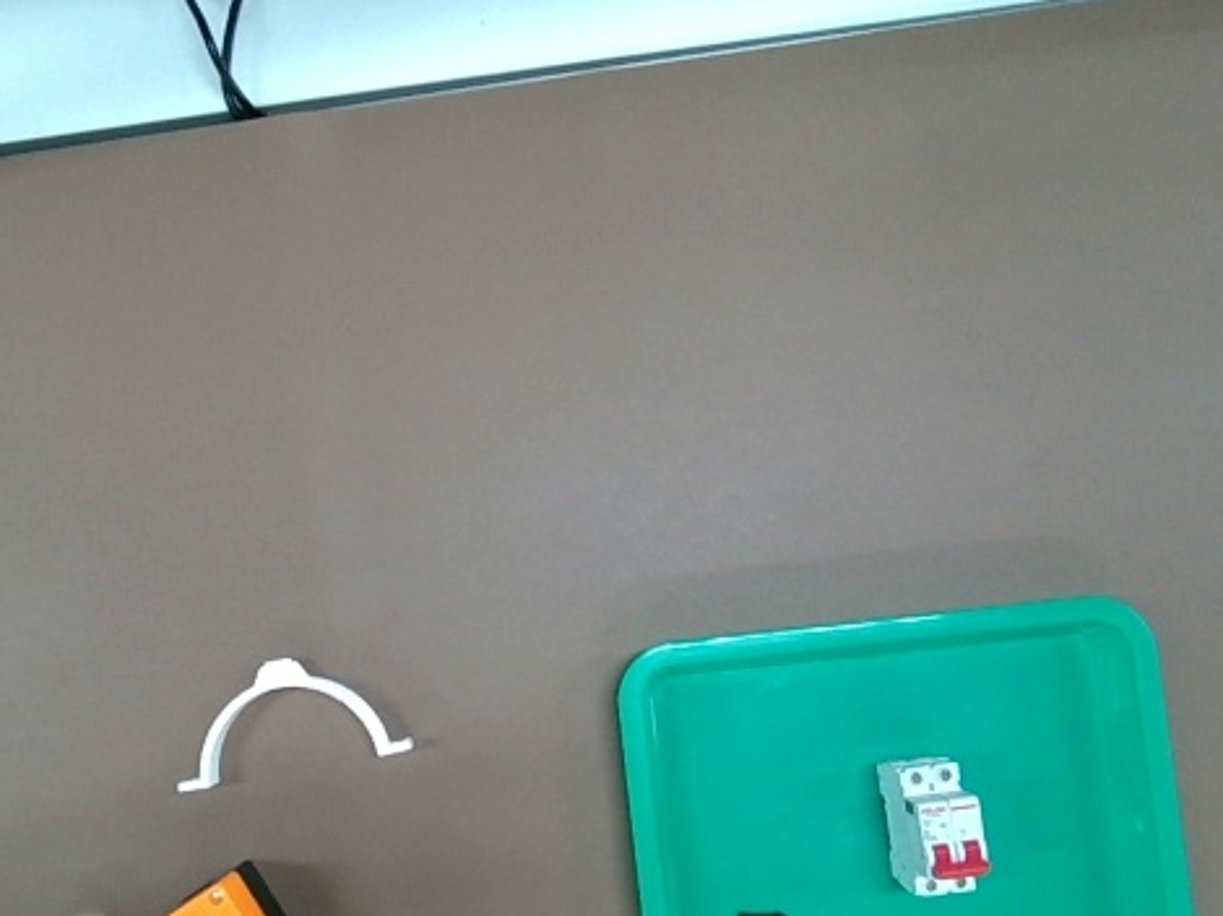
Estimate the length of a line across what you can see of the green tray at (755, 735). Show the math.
True span: about 33.1 cm
Opposite edges: (638, 866), (1176, 805)
Span in pixels = sqrt((1176 - 638)^2 + (866 - 805)^2) = 541 px
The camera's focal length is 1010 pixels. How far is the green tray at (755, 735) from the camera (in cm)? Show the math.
Distance from the camera = focal length * true span / span in pixels = 1010 * 33.1 / 541 = 61.8 cm
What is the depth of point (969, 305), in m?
0.655
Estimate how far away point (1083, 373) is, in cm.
65.0
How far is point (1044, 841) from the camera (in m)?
0.638
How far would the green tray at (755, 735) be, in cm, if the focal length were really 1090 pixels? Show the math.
Distance from the camera = focal length * true span / span in pixels = 1090 * 33.1 / 541 = 66.7 cm
